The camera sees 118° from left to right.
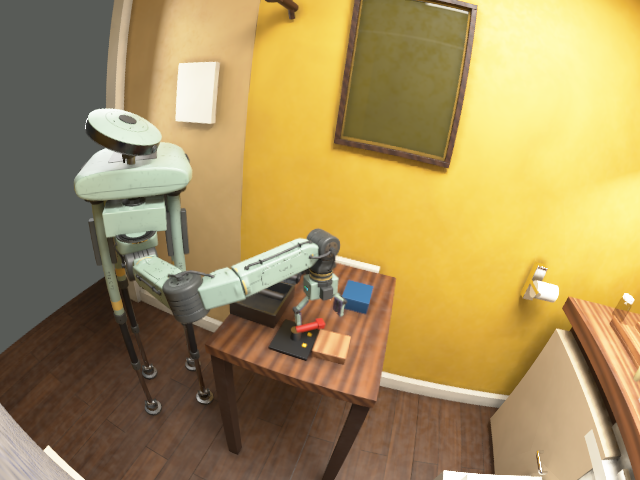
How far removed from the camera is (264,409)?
4.848 feet

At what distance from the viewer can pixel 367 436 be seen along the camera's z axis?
54.83 inches

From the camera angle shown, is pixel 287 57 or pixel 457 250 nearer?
pixel 287 57

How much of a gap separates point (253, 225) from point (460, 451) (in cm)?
166.1

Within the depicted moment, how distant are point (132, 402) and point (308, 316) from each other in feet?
3.903

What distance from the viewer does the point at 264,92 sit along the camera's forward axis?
126.2 centimetres

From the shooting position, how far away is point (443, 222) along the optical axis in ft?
4.196

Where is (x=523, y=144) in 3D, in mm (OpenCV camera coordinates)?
(831, -390, 1044)

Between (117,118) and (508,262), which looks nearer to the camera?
(117,118)

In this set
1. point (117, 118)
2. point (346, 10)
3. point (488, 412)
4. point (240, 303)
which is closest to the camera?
point (117, 118)

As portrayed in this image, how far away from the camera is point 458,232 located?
1276 mm

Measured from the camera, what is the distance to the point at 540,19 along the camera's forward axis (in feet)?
2.636

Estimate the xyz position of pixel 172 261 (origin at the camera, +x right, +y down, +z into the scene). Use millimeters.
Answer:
(-667, 97, 1300)

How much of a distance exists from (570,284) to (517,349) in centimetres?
47.0

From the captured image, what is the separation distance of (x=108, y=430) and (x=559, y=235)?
238.2 centimetres

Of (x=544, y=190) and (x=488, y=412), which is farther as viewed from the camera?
(x=488, y=412)

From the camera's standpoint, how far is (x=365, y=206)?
4.435 feet

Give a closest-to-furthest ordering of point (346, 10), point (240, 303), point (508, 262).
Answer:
point (240, 303)
point (346, 10)
point (508, 262)

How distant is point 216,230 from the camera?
162.7cm

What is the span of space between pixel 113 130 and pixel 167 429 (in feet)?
4.554

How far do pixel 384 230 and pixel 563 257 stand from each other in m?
0.896

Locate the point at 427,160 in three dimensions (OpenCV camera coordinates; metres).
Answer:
(0.430, -0.318, 1.170)

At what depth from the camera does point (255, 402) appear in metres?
1.509
